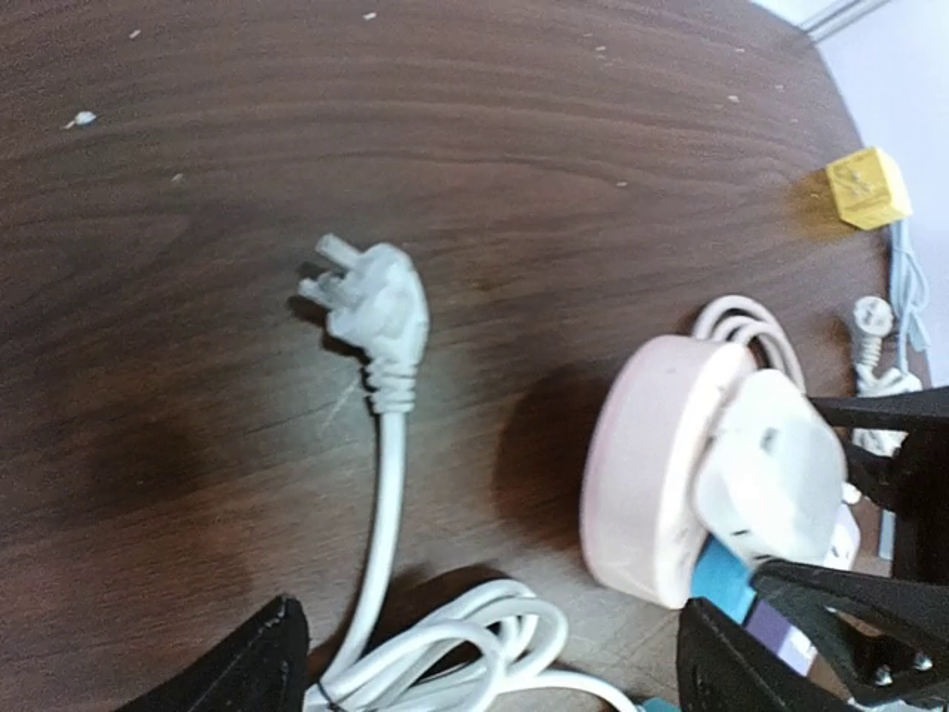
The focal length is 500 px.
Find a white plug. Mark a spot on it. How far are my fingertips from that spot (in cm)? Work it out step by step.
Where the fingertips would meet: pixel (492, 628), depth ≈ 9.3 cm
White plug: pixel (377, 304), depth ≈ 14.9 cm
Forward = object depth - fingertip depth = 14.9 - 9.3 = 5.6 cm
Right of the fingertips ≈ -3.5 cm
Down from the fingertips ≈ -7.3 cm
Total distance = √(forward² + right² + down²) = √(5.6² + (-3.5)² + (-7.3)²) = 9.8 cm
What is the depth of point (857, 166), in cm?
34.6
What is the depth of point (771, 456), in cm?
13.8
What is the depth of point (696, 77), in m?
0.300
